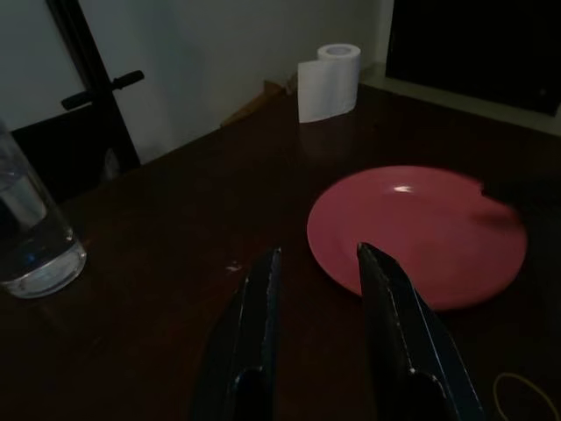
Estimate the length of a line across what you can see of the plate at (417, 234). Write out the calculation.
Physical span ≈ 20.6 cm
Edges: (310, 213), (523, 256)
Span in the image = √((523 − 310)² + (256 − 213)²) = 217 px
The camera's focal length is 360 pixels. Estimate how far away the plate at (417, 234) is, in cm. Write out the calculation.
Depth = focal length × physical span / span in the image = 360 × 20.6 / 217 = 34.2 cm
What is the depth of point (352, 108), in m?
0.628
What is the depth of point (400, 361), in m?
0.068
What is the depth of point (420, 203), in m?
0.419
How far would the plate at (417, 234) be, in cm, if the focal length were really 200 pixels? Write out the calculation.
Depth = focal length × physical span / span in the image = 200 × 20.6 / 217 = 19.0 cm
